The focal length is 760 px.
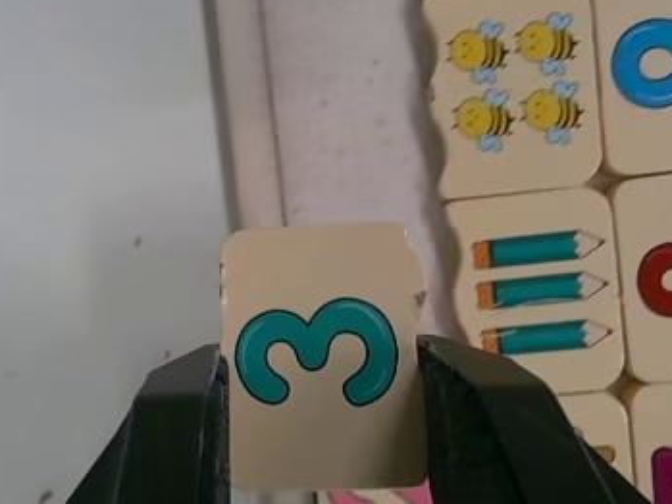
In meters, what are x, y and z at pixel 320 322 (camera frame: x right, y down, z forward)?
(-0.002, 0.009, 0.097)

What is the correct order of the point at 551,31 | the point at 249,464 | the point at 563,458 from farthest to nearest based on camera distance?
the point at 551,31
the point at 249,464
the point at 563,458

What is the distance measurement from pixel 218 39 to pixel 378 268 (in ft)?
0.21

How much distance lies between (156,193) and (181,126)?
14 mm

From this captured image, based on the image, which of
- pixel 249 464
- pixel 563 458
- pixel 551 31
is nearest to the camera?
pixel 563 458

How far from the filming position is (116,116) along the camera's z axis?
0.14 m

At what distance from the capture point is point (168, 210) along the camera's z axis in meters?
0.14

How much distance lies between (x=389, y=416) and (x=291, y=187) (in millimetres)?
57

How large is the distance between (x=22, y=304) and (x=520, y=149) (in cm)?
9.8

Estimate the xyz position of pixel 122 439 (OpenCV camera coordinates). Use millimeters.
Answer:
(-22, 19, 74)

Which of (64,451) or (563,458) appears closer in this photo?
(563,458)

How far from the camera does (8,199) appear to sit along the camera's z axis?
5.62 inches

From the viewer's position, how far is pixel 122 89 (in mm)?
142

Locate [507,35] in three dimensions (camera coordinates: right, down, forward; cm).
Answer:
(2.9, -3.7, 13.6)

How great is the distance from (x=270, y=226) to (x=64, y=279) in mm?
42

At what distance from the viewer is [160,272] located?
14.2 cm

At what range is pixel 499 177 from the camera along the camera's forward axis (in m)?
0.14

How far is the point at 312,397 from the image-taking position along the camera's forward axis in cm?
9.5

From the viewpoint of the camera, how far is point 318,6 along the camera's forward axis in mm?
140

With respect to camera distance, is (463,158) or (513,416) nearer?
(513,416)

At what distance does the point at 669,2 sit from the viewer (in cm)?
13.5

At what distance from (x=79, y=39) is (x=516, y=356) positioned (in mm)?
100

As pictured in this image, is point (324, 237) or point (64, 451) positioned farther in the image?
point (64, 451)
